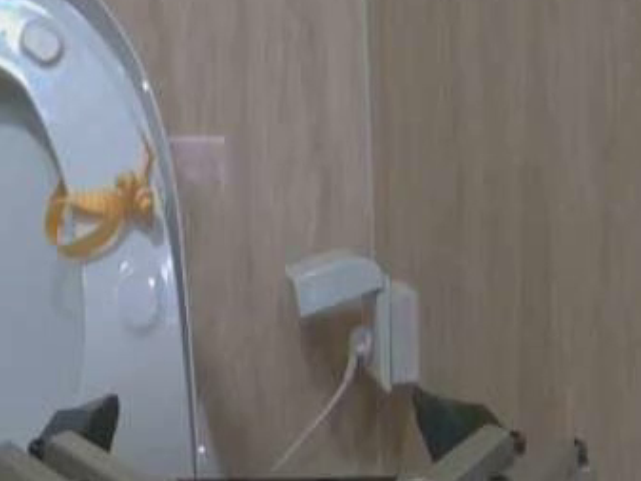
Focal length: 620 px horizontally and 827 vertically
- depth of the spot at pixel (265, 128): 87.9cm
- the spot at pixel (35, 84) depth value: 54.6cm
- closest to lens, the spot at pixel (284, 42) or the spot at pixel (516, 354): The spot at pixel (516, 354)
- farther from lens, the spot at pixel (158, 181) or the spot at pixel (411, 341): The spot at pixel (411, 341)
- the spot at pixel (35, 84) ↔ the spot at pixel (284, 42) distance: 41.5cm
- the spot at pixel (276, 371) camera distance: 88.5cm
